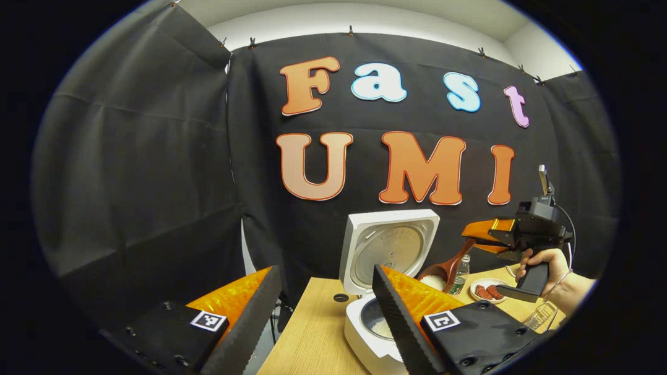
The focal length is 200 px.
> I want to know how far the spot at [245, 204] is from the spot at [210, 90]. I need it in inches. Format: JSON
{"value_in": 25.4}
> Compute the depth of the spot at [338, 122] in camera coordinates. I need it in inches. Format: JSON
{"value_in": 30.2}
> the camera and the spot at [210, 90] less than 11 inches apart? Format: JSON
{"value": false}
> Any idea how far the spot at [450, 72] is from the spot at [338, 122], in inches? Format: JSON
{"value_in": 24.8}
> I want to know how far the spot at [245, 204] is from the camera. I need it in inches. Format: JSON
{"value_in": 34.3}
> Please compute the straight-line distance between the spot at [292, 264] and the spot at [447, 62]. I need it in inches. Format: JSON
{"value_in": 54.7}
